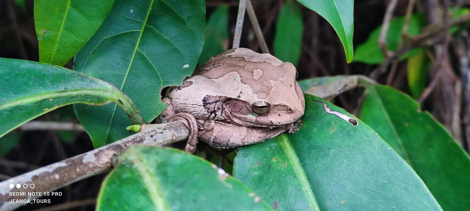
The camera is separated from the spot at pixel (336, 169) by 15.1 cm.
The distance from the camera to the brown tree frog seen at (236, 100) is 17.4 cm.
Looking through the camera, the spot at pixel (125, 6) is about 17.1 cm away.
